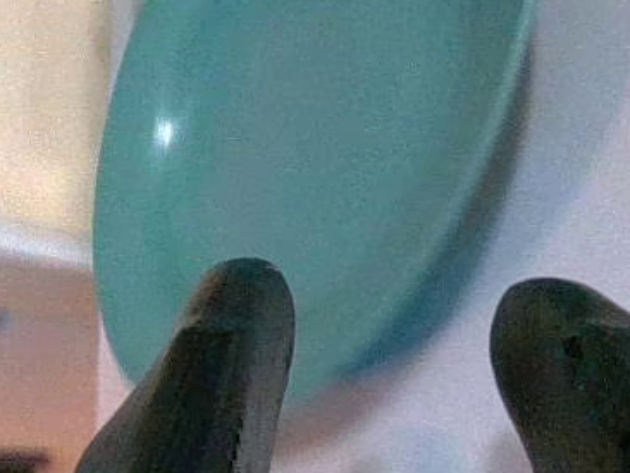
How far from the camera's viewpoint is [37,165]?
411 millimetres

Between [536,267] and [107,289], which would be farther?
[107,289]

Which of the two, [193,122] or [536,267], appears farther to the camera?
[193,122]

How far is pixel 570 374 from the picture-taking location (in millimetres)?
74

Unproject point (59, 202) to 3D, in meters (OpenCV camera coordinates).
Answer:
(-0.148, -0.020, 0.410)

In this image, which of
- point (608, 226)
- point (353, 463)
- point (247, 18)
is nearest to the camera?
point (608, 226)

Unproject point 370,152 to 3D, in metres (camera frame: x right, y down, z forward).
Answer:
(0.016, -0.024, 0.198)

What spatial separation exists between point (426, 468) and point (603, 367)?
108mm

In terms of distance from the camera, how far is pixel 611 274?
5.55 inches

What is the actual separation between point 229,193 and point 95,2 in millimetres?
288

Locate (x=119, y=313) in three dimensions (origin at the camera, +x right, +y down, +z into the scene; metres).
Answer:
(-0.075, 0.030, 0.270)

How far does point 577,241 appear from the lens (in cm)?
14.9

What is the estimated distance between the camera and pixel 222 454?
2.36 inches

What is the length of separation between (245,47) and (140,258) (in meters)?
0.093

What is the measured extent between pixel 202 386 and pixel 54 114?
40.3cm

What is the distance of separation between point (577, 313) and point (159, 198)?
23.1cm

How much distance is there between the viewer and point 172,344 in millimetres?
76

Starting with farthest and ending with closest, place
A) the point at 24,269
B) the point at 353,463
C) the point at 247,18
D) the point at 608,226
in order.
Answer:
the point at 24,269 → the point at 247,18 → the point at 353,463 → the point at 608,226

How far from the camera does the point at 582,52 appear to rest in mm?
158

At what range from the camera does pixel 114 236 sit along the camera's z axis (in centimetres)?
28.9

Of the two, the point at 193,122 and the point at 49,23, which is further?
the point at 49,23

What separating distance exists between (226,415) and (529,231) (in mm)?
113

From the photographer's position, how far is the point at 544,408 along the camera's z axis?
0.272ft
